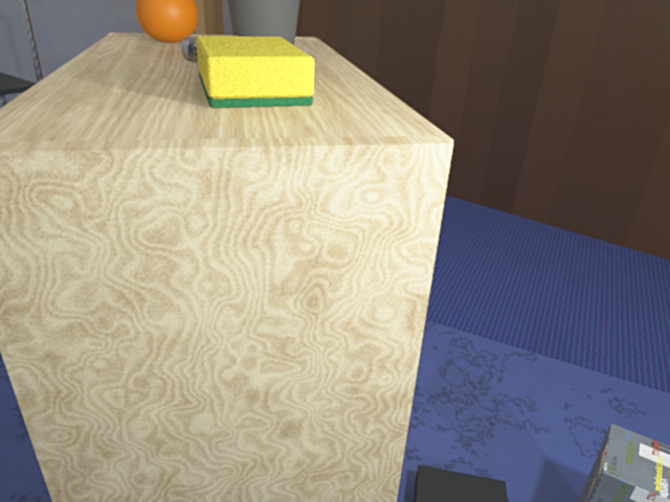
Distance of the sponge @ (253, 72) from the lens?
336 mm.
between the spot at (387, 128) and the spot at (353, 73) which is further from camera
The spot at (353, 73).
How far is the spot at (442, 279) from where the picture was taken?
2297 mm.
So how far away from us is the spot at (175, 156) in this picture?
265 mm.
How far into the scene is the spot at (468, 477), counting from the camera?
657 mm.
